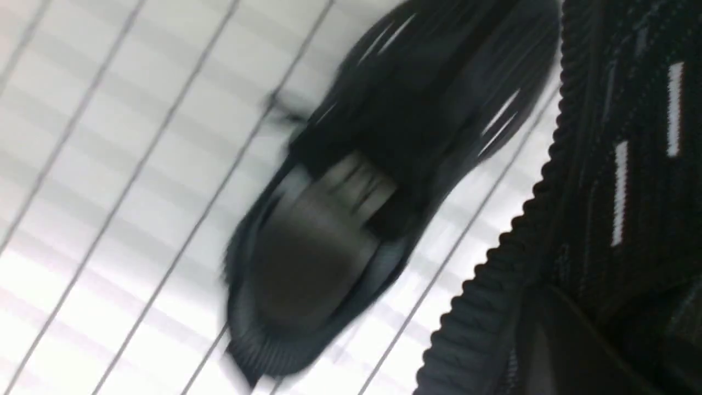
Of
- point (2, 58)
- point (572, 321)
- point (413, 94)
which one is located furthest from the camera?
point (2, 58)

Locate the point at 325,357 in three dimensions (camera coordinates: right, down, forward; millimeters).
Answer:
(-23, 98, 324)

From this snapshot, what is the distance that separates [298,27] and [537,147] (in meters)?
0.167

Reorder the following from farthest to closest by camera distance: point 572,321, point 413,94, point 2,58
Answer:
point 2,58 → point 413,94 → point 572,321

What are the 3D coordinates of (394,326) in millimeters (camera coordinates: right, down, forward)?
(21, 78, 323)

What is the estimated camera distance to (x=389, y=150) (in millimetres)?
249

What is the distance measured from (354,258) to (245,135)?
112 mm

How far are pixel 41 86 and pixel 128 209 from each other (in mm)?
93

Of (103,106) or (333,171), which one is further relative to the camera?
(103,106)

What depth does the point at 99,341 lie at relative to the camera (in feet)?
1.058

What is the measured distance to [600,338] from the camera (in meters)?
0.085

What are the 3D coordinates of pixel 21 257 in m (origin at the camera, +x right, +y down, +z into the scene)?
(-0.217, 0.033, 0.318)

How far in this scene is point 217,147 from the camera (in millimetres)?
311

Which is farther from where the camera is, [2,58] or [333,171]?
[2,58]

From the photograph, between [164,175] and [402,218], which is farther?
[164,175]

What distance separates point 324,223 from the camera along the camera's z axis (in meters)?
0.255

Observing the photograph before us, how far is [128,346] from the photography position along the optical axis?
0.322 metres

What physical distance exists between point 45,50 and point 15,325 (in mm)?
176

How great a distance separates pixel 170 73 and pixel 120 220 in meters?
0.098

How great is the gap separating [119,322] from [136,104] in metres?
0.139

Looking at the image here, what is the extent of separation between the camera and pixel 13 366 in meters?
0.324

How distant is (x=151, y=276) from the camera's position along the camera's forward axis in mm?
319

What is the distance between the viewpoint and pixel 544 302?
0.098 meters
